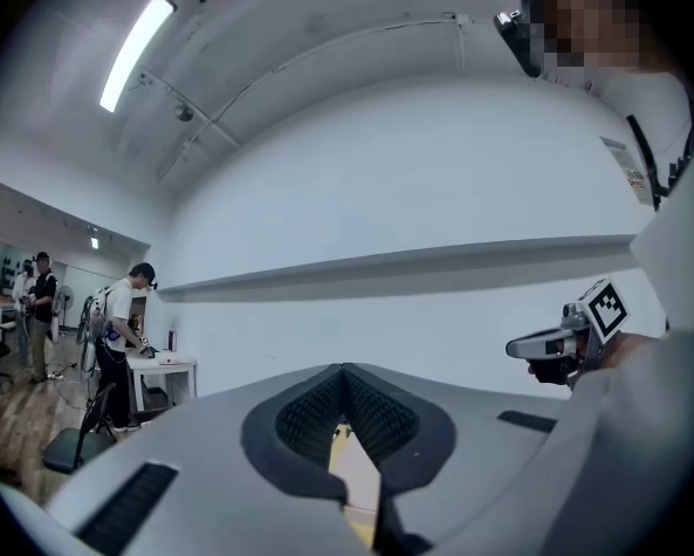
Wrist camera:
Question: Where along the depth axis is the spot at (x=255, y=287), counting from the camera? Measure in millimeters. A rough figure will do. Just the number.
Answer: 1130

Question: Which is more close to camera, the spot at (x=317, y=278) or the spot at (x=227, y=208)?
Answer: spot at (x=317, y=278)

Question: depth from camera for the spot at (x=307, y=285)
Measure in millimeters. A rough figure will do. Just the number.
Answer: 988

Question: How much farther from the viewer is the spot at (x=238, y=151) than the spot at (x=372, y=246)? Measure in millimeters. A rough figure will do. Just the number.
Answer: 783

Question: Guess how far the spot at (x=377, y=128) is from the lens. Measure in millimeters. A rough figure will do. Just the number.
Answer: 879

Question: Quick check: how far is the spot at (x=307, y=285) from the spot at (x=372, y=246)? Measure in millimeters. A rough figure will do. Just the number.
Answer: 459

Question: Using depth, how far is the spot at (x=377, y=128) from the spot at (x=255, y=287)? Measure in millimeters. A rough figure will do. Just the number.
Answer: 1290

